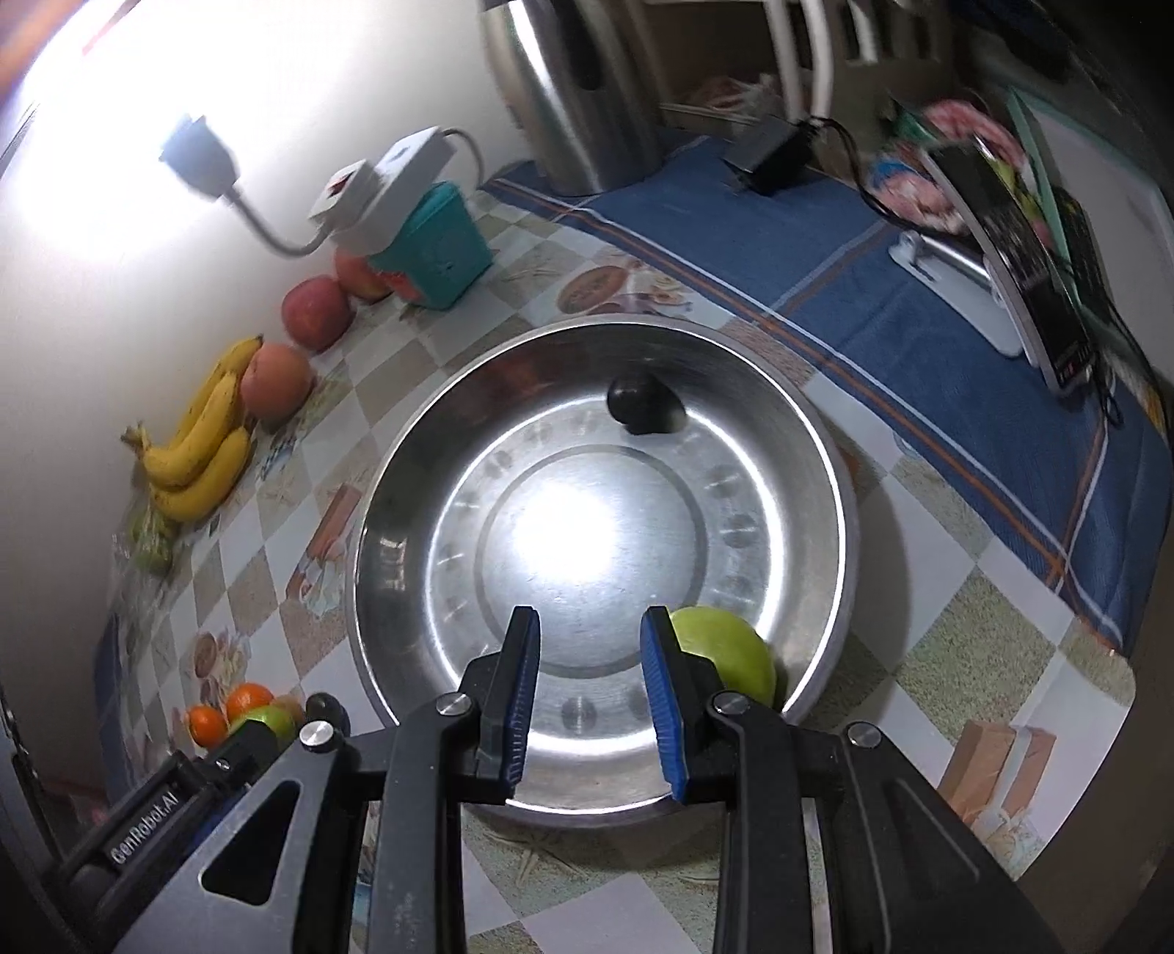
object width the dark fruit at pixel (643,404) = 40 mm.
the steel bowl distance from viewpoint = 225 mm.
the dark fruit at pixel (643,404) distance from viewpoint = 211 mm.
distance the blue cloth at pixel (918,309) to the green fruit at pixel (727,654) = 240 mm.
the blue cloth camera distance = 201 mm.
